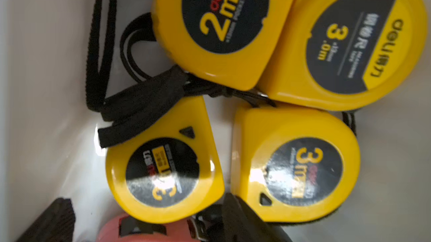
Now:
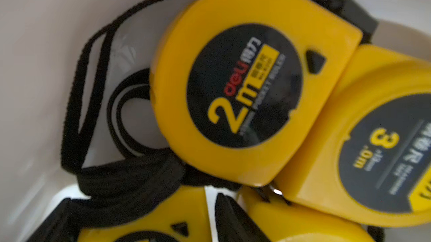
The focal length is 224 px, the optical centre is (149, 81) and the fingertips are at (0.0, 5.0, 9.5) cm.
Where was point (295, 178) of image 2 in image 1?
[274, 78]
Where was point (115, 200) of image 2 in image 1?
[133, 116]
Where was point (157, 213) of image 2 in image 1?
[167, 121]
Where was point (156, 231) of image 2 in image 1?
[168, 137]
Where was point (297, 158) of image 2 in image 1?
[273, 59]
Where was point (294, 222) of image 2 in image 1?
[279, 117]
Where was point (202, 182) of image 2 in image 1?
[200, 92]
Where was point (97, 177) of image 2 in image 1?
[116, 104]
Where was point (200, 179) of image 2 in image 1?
[199, 89]
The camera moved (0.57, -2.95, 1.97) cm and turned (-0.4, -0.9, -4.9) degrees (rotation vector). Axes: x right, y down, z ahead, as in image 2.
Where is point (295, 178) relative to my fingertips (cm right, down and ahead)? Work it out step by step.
Match in image 1: (274, 78)
Lens distortion: small, but non-square pixels can throw off triangulation
Estimated depth ≈ 7.6 cm
Right of the camera ≈ 5.0 cm
Down from the camera ≈ 3.1 cm
From the fingertips = (right, down, depth) − fingertips = (5.0, 3.1, 7.6) − (0.0, 5.0, 9.5) = (5.0, -1.9, -1.9) cm
Would closing now pinch that exact spot? no
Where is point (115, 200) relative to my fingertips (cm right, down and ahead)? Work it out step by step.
Match in image 1: (133, 116)
Lens distortion: small
Without the rotation = (133, 116) rotated by (0.4, 0.9, 4.9) degrees = (134, 113)
Shift in y = 113 − 200 = -87 px
Pixels from centre = 113 − 81 = 32 px
Depth = (focal length × move down − pixels from centre × move ahead) / shift = (224 × (-2.95) − 32 × 1.97) / (-87) = (-660.8 − 63.04) / (-87) = -723.84 / (-87) = 8.3 cm
Right of the camera ≈ -1.2 cm
Down from the camera ≈ 4.2 cm
From the fingertips = (right, down, depth) − fingertips = (-1.2, 4.2, 8.3) − (0.0, 5.0, 9.5) = (-1.2, -0.8, -1.2) cm
Would closing now pinch that exact spot? maybe
